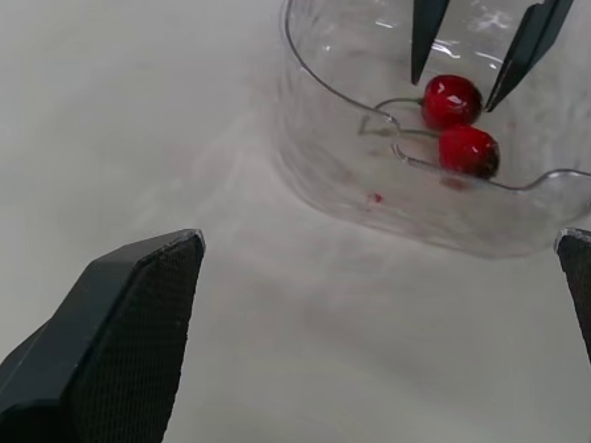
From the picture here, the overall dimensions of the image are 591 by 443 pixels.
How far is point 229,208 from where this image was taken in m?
0.225

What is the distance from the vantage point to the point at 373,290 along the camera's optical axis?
21.5 cm

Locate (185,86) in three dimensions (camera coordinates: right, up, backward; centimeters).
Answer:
(-5.3, 6.5, -25.4)

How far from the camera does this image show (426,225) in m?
0.235

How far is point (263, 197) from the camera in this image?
0.754 feet

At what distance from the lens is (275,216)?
0.226 metres

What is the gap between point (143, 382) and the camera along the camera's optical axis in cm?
7.3

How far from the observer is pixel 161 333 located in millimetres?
80

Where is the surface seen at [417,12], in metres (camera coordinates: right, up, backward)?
(0.057, 0.098, -0.236)

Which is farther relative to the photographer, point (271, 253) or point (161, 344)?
point (271, 253)

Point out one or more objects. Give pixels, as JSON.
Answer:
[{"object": "clear bowl", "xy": [308, 143]}]

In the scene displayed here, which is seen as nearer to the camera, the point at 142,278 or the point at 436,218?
the point at 142,278

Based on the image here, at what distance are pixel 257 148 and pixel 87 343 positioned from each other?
18.6 centimetres

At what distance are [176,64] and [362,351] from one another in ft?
0.542

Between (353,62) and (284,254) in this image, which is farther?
(353,62)

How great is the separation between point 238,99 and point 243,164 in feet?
0.125

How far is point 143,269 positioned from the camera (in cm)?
7.7

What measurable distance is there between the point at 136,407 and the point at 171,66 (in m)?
0.217
